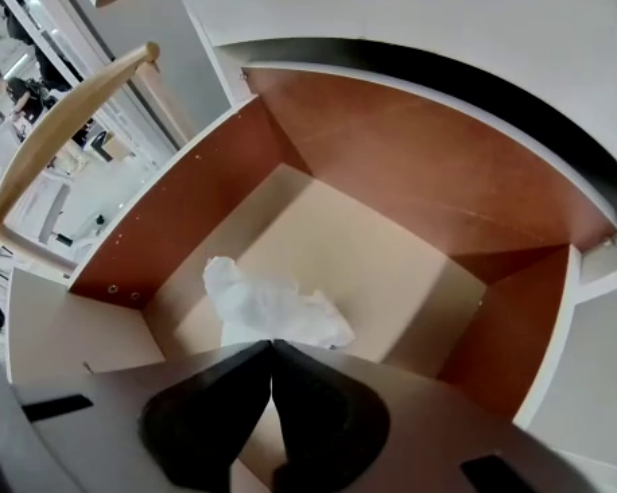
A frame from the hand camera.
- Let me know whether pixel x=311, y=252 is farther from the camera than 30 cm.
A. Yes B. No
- B.
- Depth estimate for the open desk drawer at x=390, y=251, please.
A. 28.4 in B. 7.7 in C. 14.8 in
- B.
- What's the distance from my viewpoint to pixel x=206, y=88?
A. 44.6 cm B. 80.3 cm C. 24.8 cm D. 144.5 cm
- A.
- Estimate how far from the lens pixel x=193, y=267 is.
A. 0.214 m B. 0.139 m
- A.
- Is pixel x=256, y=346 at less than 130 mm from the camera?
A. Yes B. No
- A.
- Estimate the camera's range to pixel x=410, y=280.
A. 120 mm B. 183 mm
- B.
